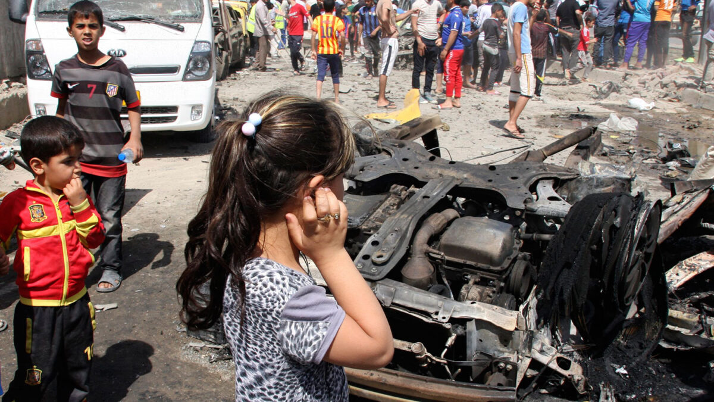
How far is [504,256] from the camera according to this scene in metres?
3.34

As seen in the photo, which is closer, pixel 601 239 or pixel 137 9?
pixel 601 239

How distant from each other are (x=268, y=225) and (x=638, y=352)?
9.82ft

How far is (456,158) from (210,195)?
268 inches

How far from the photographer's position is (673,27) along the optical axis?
21516 mm

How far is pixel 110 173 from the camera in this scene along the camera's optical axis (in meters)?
4.23

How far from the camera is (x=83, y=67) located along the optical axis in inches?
165

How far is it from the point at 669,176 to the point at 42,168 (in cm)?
741

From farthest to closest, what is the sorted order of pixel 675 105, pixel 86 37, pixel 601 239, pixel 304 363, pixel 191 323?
1. pixel 675 105
2. pixel 86 37
3. pixel 601 239
4. pixel 191 323
5. pixel 304 363

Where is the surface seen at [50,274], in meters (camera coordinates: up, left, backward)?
(-0.36, 1.48, -2.68)

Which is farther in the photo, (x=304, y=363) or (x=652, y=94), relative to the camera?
(x=652, y=94)

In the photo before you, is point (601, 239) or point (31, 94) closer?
point (601, 239)

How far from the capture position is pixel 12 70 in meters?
9.40

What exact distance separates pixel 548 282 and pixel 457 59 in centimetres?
888

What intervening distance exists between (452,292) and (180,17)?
605cm

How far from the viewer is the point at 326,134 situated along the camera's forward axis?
59.0 inches

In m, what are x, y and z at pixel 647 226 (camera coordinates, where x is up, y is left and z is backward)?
(-0.15, -1.75, -3.33)

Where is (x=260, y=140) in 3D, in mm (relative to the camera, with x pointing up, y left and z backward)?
(156, 247, -1422)

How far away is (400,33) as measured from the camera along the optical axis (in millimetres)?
17875

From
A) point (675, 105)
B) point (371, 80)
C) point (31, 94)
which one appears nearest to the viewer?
point (31, 94)

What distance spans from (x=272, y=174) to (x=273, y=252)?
21 centimetres

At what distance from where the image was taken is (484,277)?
3340 millimetres

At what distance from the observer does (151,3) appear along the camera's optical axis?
7730 millimetres
